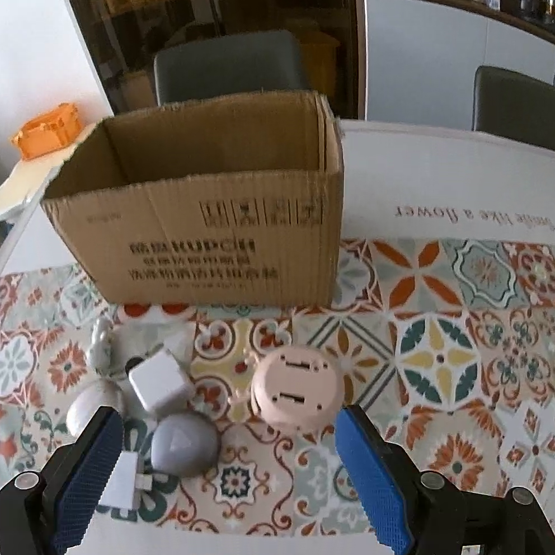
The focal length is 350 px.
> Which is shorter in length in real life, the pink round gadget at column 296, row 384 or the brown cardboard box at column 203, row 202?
the pink round gadget
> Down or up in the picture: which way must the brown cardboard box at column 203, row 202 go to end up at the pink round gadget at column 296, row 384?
down
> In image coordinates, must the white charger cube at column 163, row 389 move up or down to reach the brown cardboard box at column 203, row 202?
up
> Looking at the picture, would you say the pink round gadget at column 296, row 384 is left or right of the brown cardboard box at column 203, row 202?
right
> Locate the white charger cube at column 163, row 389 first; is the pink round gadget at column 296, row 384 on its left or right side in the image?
right
